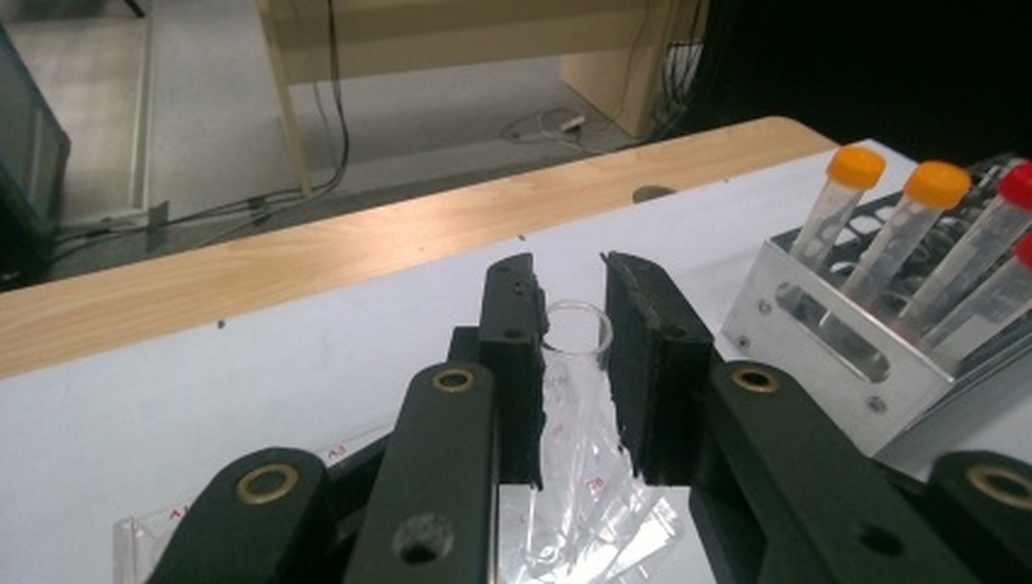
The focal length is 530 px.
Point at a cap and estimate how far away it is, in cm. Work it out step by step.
Position in the image: (935, 188)
Edges: (927, 206), (947, 164)
Size in the image = √((947 − 927)² + (206 − 164)²) = 47 px
Actual size ≈ 2.0 cm
Distance from the camera = focal length × actual size ÷ size in the image = 530 × 2.0 ÷ 47 = 22.6 cm
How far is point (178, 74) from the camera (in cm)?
214.1
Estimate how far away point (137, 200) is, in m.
1.507
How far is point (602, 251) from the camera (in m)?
0.374
